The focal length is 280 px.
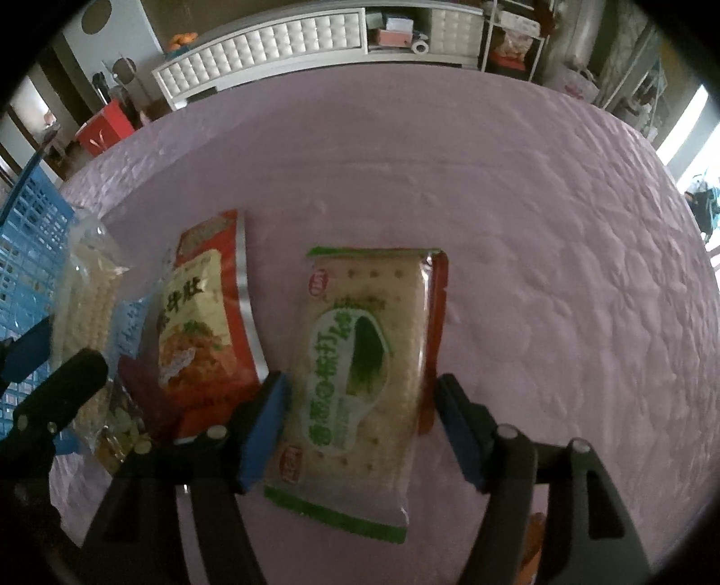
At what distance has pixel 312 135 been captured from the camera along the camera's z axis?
0.177m

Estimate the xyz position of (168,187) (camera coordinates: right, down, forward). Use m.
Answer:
(-0.164, -0.102, 0.177)

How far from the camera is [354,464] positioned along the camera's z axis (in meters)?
0.089

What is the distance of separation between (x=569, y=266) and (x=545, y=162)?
96 millimetres

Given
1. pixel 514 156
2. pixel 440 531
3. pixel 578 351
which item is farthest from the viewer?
pixel 514 156

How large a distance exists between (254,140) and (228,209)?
75mm

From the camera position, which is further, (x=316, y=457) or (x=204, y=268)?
(x=204, y=268)

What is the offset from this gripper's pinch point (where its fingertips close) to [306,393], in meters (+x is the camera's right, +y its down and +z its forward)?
(-0.022, -0.003, -0.028)

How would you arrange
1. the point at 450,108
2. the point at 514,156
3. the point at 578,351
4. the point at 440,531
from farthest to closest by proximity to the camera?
the point at 450,108 > the point at 514,156 > the point at 578,351 > the point at 440,531

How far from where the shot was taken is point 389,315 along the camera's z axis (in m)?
0.103

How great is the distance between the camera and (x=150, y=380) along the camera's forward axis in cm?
10.6

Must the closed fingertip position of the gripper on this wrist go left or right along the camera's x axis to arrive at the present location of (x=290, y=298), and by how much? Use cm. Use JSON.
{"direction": "left", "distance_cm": 3.6}

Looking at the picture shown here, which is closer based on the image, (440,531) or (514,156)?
(440,531)

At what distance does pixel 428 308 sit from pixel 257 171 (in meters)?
0.152

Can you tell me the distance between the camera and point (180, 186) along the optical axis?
0.175 m

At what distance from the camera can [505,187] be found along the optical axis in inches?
5.91

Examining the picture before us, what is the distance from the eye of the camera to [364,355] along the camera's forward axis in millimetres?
100

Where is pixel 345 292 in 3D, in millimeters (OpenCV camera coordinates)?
(-6, -6, 112)

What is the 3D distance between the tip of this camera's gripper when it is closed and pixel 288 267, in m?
0.070

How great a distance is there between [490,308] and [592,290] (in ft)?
0.255

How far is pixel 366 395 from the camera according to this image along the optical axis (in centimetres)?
9.5

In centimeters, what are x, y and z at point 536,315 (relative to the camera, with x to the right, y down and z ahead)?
(9.1, 0.5, 12.2)

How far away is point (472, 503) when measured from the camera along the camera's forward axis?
0.095 m

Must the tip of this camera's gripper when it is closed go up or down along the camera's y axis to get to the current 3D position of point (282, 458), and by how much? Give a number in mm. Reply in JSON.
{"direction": "down", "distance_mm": 26}

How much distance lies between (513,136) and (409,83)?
11.5cm

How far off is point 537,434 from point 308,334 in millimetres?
118

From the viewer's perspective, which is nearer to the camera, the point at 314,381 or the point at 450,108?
the point at 314,381
